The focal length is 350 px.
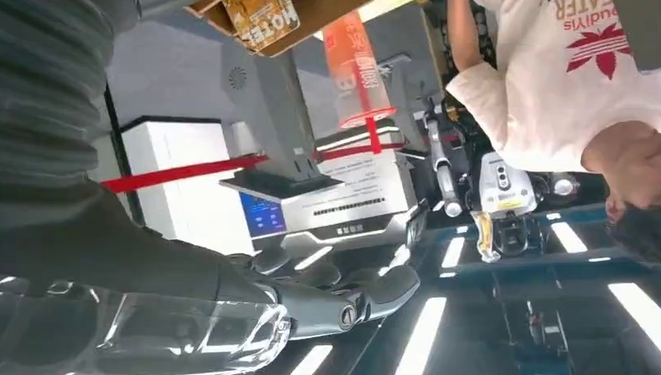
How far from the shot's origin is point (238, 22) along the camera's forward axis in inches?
10.63

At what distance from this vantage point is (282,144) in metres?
1.548

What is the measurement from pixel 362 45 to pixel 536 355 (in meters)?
2.062

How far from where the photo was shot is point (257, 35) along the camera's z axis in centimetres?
27.0

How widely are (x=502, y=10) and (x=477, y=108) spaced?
0.233 meters

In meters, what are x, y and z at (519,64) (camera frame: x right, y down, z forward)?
(0.464, -0.302, 0.844)

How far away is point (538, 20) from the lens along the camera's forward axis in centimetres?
79.9

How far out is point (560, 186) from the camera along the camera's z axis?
6.641 feet

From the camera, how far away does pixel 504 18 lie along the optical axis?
831 millimetres

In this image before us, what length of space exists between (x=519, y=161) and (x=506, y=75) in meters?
0.225

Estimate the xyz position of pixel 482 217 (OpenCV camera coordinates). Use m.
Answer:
(0.915, 0.179, 2.077)

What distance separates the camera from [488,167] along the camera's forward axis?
2058 mm

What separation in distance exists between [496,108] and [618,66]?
0.251 metres

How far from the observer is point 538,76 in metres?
0.819

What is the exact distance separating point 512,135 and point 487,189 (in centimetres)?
127.3

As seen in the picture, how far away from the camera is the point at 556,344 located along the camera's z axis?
1.820 m

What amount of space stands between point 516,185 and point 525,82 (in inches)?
53.23

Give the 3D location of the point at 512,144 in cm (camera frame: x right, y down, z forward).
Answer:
(47.1, -11.0, 89.4)
